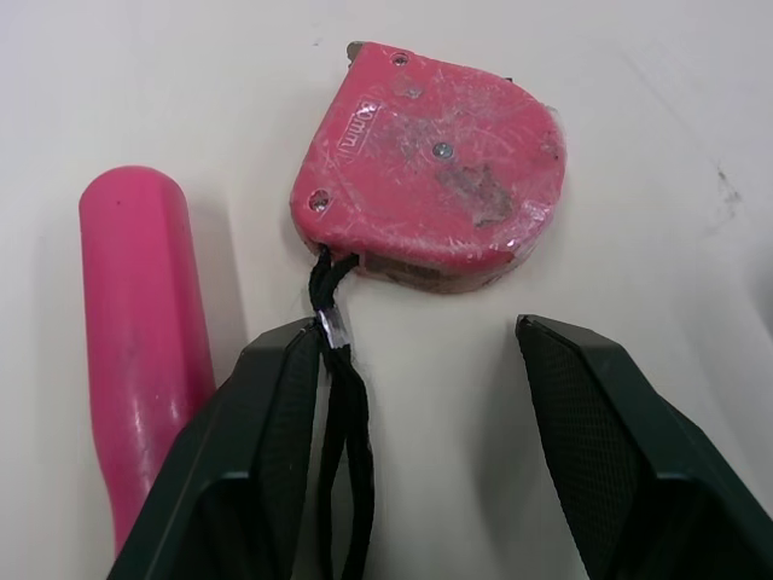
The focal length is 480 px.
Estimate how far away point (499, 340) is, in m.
0.101
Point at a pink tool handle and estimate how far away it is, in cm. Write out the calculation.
Position in the image: (134, 352)
Edges: (88, 364), (209, 352)
Size in the image = sqrt((209 - 88)**2 + (364 - 352)**2) = 122 px
Physical size ~ 2.2 cm
Distance from the camera = focal length * physical size / size in the image = 480 * 2.2 / 122 = 8.7 cm
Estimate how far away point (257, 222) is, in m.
0.115
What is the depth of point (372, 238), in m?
0.095
